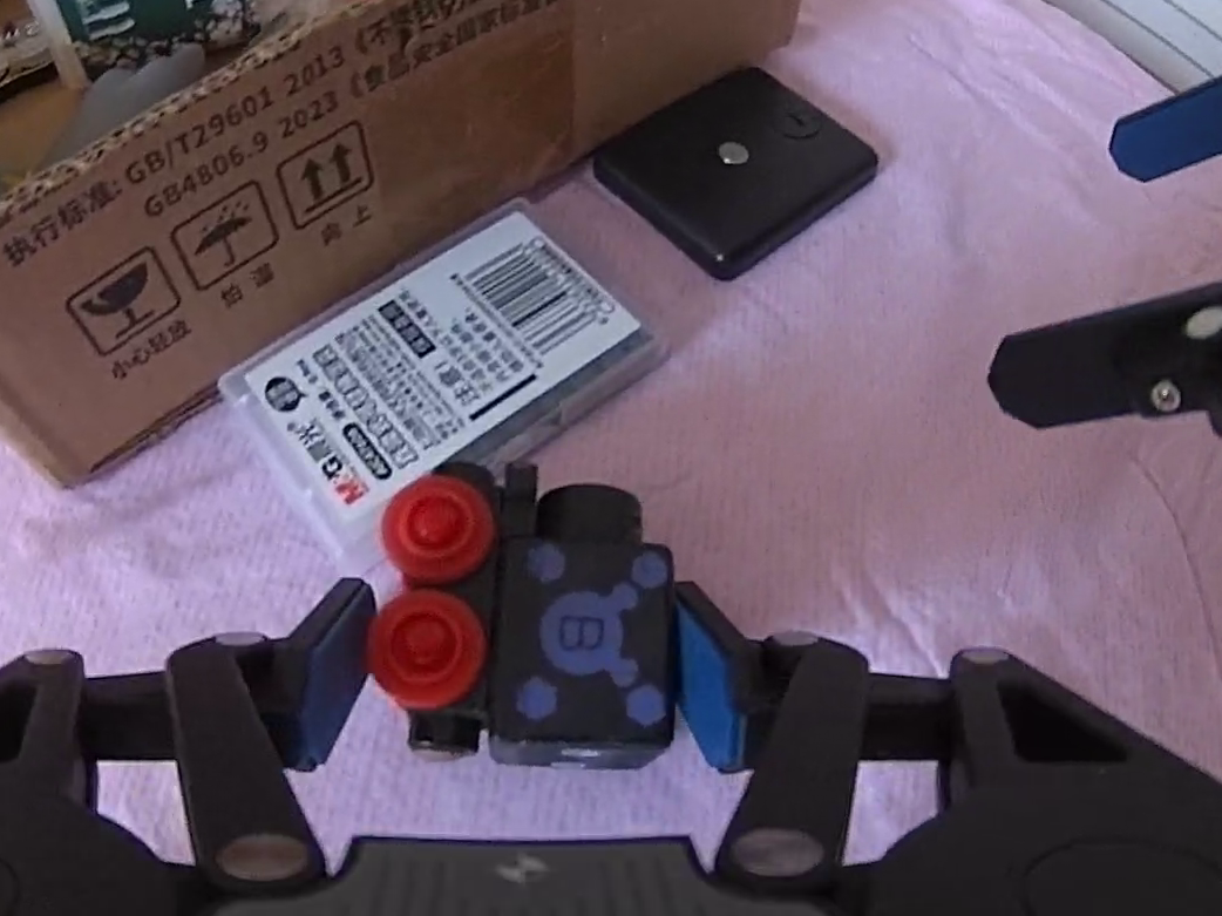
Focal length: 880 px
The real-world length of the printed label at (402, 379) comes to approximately 7.5 centimeters.
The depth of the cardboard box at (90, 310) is 15.2 centimeters.
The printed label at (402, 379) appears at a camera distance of 18.5 centimeters.
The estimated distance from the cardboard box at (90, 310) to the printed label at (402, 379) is 6.7 centimeters.
